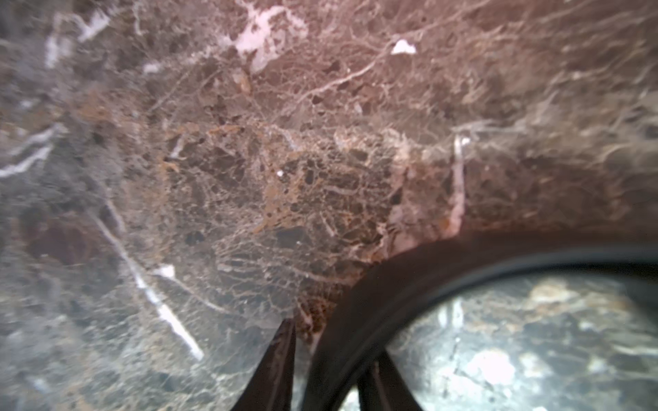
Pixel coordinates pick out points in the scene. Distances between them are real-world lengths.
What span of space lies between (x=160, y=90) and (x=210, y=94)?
0.024 metres

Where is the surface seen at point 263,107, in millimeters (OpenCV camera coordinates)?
(-24, -34, 92)

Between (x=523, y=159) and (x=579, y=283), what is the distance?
0.133ft

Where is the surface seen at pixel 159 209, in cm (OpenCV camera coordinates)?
(-7.3, 0.4, 10.3)

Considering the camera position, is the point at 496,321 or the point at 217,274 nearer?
the point at 496,321

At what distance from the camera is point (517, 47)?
0.239 ft

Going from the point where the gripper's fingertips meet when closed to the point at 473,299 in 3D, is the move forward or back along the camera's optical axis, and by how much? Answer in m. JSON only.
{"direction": "back", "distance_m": 0.017}

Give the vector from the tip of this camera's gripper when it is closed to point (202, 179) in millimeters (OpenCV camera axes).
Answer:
(-51, -58, 3)

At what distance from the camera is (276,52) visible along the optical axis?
0.090 meters

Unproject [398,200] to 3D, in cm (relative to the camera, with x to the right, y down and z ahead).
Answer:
(2.7, 0.0, 8.2)

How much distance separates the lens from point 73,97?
0.108 meters

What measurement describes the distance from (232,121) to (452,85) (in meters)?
0.082

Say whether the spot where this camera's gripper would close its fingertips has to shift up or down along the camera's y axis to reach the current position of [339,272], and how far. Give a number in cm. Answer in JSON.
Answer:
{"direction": "up", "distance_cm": 2.5}

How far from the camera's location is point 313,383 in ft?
0.264

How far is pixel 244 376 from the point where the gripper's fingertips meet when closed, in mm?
38

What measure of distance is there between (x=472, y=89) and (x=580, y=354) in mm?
87

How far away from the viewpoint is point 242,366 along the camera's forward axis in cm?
9.6

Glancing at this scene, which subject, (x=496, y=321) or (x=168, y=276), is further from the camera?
(x=168, y=276)

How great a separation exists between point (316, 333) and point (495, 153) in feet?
0.282

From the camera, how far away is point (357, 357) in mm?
74

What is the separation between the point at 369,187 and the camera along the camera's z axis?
0.276ft

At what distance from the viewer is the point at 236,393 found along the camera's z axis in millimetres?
98

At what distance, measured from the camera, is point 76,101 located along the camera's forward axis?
10.8 centimetres

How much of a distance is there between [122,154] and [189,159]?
3.5cm

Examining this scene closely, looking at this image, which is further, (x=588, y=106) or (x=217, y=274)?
(x=217, y=274)
